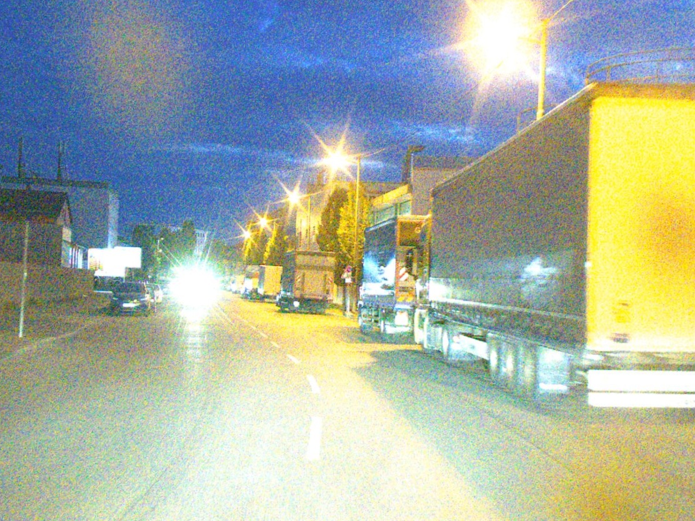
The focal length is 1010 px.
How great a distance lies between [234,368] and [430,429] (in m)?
8.66

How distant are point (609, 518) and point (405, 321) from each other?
80.9 feet

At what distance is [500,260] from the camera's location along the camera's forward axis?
17.4m

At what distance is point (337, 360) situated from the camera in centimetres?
2232

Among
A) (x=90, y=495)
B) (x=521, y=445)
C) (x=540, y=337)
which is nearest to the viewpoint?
(x=90, y=495)

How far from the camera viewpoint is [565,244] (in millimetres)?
13223

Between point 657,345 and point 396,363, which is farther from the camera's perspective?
point 396,363

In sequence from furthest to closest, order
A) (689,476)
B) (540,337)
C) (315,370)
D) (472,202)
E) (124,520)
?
(472,202), (315,370), (540,337), (689,476), (124,520)

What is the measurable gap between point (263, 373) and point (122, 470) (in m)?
9.53

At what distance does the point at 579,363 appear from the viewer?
1325 centimetres

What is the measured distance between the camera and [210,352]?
2448cm

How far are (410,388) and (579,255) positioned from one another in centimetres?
451

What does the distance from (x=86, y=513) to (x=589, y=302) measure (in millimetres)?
7048

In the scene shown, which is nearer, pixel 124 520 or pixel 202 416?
pixel 124 520

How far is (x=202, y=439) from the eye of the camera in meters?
10.4

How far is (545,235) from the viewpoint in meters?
12.3

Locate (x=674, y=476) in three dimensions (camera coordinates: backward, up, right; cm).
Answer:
(-865, -177, 281)

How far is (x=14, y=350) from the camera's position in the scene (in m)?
22.3

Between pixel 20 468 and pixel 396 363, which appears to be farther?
pixel 396 363

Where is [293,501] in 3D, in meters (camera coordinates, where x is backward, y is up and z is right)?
(-7.34, -1.68, -0.39)

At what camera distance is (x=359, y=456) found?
949cm

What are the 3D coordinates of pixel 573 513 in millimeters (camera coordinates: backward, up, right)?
(-7037, -1693, 1586)

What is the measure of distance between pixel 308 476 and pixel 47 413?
5.18m
